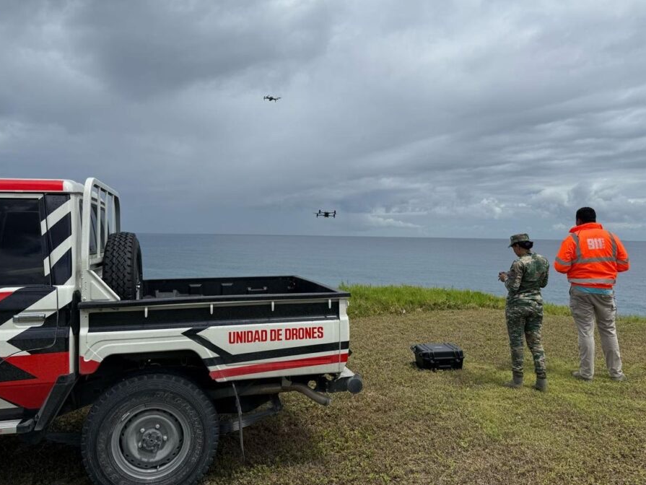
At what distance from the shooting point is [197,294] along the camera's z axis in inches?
230

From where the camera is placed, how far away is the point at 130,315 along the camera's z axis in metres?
3.69

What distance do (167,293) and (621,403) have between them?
5604 mm

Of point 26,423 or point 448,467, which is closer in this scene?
point 26,423

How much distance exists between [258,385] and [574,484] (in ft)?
8.92

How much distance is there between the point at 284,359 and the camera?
157 inches

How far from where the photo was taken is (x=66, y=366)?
11.7 feet

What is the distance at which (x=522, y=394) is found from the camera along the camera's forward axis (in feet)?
20.4

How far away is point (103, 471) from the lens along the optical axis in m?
3.59

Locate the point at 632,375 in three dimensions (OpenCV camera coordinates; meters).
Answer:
(4.52, 1.94, 7.14)

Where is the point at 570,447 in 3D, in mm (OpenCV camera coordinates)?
(2353, 1953, 4652)

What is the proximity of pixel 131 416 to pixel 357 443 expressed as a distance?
2163 millimetres

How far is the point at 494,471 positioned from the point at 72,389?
3.54m

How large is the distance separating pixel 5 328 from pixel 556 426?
17.2 feet

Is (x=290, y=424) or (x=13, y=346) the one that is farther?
(x=290, y=424)

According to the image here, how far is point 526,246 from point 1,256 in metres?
5.99

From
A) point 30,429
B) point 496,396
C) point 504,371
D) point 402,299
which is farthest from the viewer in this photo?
point 402,299

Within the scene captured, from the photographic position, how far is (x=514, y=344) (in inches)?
257

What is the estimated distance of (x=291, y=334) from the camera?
13.1 ft

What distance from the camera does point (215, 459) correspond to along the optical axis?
4343mm

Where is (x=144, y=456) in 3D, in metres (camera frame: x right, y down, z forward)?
(-1.39, 1.67, 3.75)

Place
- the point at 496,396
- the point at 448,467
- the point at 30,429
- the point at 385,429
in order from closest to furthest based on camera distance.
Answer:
the point at 30,429, the point at 448,467, the point at 385,429, the point at 496,396

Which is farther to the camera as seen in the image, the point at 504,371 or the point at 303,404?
the point at 504,371
